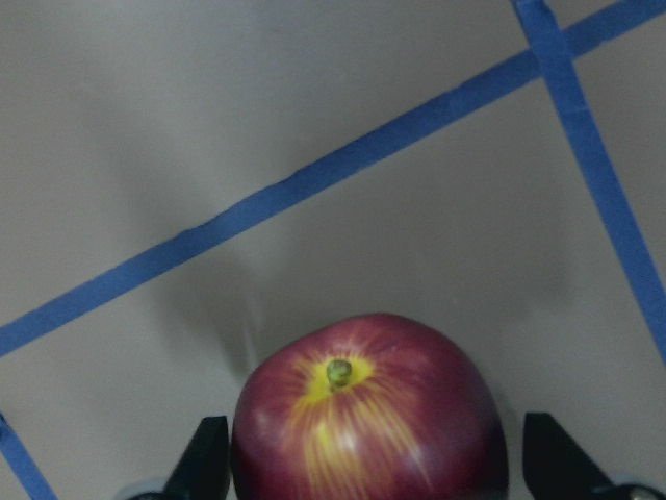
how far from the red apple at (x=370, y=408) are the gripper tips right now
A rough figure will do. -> 3 cm
